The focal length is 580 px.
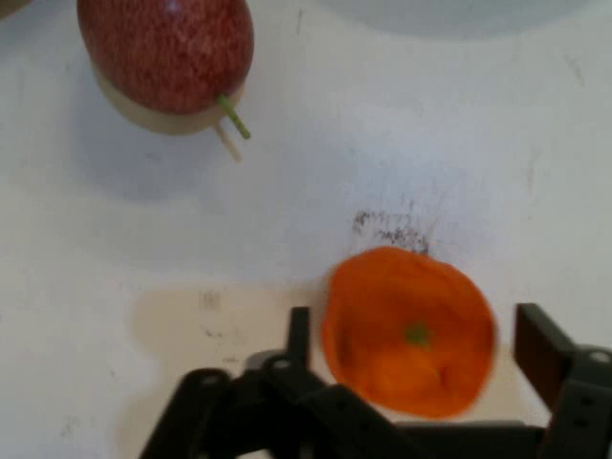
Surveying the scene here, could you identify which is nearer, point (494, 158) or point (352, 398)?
point (352, 398)

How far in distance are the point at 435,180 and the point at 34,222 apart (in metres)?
0.169

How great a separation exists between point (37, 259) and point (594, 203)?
0.767 feet

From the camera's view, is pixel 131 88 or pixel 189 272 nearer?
pixel 131 88

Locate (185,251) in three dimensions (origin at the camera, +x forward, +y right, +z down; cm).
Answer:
(24.4, -5.1, 1.0)

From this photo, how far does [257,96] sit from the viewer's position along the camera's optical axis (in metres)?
0.247

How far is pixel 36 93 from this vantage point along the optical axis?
24.7 cm

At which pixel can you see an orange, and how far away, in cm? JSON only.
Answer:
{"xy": [410, 330], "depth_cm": 19.5}

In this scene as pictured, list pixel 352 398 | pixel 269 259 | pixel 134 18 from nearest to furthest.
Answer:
pixel 352 398, pixel 134 18, pixel 269 259

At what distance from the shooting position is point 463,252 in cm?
24.3

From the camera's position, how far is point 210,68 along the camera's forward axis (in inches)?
7.95

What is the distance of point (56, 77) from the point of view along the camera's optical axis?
0.247 metres

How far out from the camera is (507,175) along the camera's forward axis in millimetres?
245

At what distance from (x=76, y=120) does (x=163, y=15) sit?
0.078 m

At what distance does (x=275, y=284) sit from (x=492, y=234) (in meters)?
0.093

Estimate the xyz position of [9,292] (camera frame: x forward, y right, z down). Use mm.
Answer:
(243, -124, 26)

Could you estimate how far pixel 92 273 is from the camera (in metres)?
0.243

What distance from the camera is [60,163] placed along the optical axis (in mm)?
246
